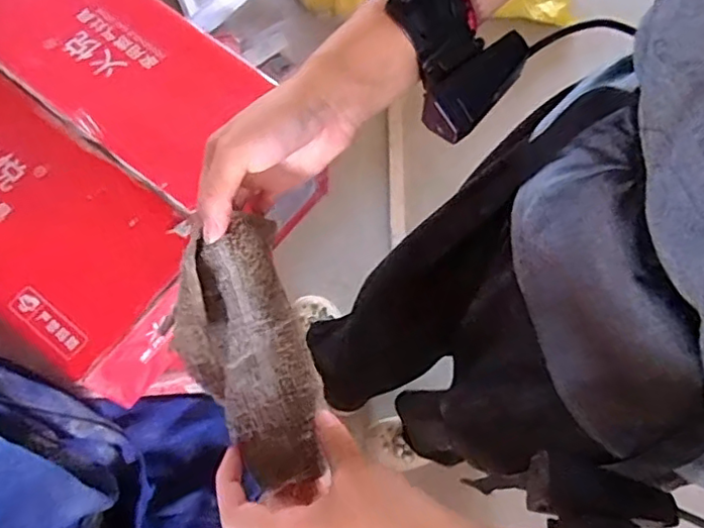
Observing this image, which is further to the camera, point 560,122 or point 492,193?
point 492,193

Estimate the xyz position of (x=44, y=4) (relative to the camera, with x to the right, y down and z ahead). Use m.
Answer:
(-0.292, -0.246, 0.587)

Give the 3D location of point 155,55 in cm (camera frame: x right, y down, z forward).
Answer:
(-18.5, -19.6, 58.1)

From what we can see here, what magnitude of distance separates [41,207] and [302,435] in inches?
12.65

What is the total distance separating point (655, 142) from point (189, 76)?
435 mm

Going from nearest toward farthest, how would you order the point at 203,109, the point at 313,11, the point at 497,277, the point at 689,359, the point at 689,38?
the point at 689,38, the point at 689,359, the point at 497,277, the point at 203,109, the point at 313,11

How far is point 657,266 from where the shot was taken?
334 millimetres

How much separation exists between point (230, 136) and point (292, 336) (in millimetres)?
121

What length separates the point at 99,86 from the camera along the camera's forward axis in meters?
0.56

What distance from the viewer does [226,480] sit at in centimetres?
34.3

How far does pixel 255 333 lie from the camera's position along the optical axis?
1.168 ft

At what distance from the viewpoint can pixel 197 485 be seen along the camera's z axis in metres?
0.66

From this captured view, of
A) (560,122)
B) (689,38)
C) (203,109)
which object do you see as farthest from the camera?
(203,109)

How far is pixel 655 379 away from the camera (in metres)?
0.34

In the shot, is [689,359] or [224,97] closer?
[689,359]

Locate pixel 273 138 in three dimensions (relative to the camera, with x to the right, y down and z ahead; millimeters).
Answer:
(-44, -69, 343)

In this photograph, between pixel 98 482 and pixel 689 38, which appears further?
pixel 98 482

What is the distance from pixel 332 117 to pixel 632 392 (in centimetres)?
22.8

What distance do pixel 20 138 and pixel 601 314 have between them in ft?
1.60

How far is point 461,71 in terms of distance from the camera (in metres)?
0.36

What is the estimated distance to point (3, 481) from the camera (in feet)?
1.30

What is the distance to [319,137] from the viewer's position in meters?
0.35

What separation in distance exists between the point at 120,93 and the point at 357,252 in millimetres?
841
